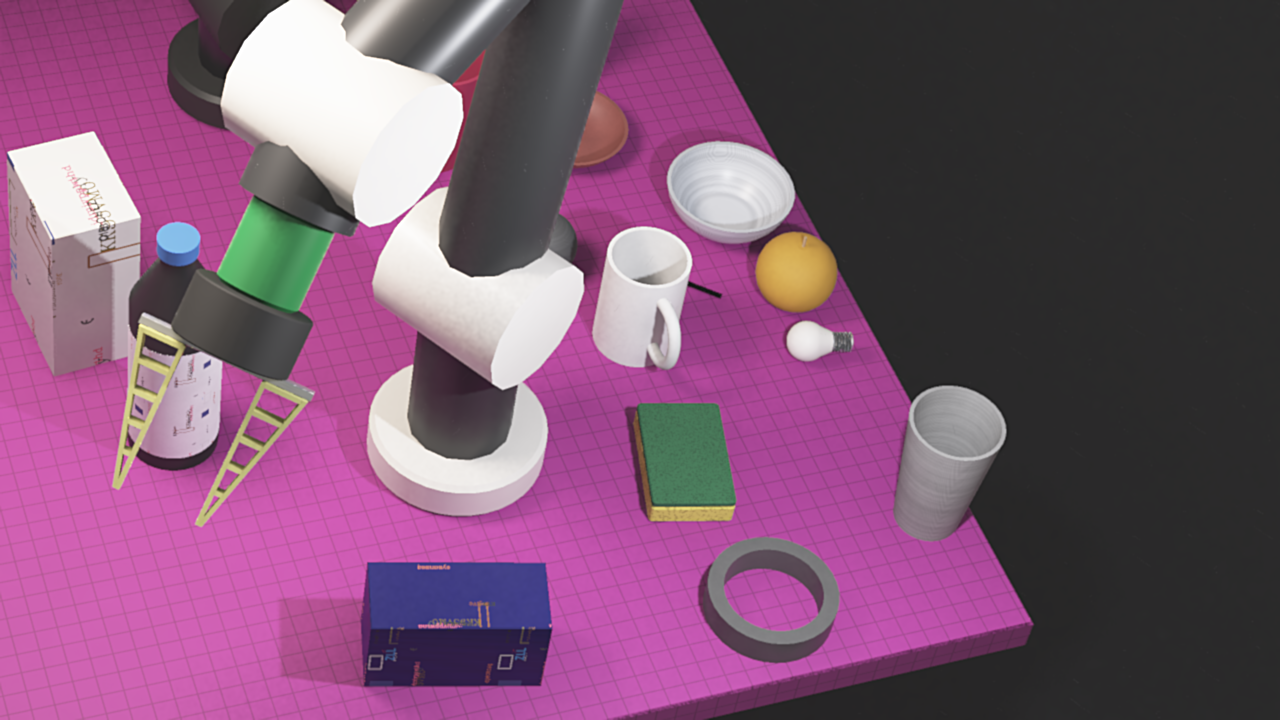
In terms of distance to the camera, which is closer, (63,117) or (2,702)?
(2,702)

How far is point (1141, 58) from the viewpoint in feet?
12.961

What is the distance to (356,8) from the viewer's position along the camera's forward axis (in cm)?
174.7

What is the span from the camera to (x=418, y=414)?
81.84 inches

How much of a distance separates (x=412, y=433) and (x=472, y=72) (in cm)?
37.8

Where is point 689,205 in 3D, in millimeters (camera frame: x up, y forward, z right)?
(131, 2353, 42)

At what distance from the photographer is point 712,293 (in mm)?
2288

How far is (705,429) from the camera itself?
2162mm

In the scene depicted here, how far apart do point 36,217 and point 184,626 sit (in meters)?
0.324

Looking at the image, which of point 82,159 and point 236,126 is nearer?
point 236,126

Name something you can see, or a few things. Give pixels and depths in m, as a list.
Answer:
- bulb [816,341]: 2.237 m
- cup [945,459]: 2.063 m

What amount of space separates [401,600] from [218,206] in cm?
47.9

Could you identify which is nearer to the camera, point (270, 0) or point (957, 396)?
point (957, 396)

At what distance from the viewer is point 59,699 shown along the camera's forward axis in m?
1.940

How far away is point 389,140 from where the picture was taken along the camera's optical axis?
171.4 cm

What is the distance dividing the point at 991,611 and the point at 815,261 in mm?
332

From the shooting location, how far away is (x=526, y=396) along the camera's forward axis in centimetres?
214.4

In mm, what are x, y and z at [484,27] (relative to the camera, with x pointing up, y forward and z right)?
(210, 1747, -98)
